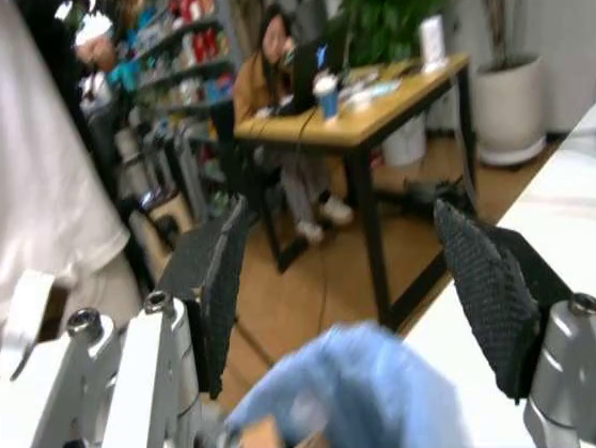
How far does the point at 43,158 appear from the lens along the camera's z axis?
69.0 centimetres

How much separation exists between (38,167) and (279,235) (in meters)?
1.817

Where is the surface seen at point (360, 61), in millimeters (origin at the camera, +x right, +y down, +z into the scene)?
(478, -926, 2620)

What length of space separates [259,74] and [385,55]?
961 millimetres

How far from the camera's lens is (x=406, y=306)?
1.565 m

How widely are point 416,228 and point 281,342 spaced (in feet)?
3.246

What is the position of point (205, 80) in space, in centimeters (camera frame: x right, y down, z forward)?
(-76.6, -89.1, 289.0)

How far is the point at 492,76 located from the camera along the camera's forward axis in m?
2.074

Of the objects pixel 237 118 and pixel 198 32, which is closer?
pixel 237 118

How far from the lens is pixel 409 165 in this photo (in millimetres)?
2785

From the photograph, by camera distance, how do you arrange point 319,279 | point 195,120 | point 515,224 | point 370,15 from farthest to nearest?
point 195,120
point 370,15
point 319,279
point 515,224

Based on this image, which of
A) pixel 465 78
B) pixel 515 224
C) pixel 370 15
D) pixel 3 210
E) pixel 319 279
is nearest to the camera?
pixel 515 224

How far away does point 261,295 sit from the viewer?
6.873 feet

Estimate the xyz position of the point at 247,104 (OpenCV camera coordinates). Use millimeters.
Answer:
(-306, -544, 2109)

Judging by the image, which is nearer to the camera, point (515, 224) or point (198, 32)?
point (515, 224)

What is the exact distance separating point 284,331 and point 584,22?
2199 millimetres

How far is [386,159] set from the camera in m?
2.919

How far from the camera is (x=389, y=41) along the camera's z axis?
2410mm

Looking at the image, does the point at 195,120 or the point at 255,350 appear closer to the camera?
the point at 255,350

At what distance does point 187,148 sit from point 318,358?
9.754ft

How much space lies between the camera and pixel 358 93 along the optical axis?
4.930ft

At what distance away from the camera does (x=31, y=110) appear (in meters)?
0.677

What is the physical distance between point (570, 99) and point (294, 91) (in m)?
1.847
